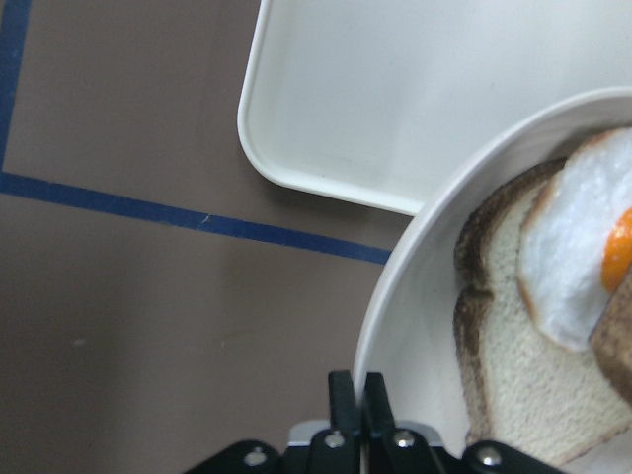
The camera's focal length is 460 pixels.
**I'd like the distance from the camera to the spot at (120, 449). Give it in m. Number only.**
0.269

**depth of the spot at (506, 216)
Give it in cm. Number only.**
15.9

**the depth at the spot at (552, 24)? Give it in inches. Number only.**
12.7

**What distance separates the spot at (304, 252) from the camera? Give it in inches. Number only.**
11.3

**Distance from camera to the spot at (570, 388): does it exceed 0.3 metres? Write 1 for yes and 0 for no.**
0

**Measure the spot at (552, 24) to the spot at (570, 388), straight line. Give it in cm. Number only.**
26.6

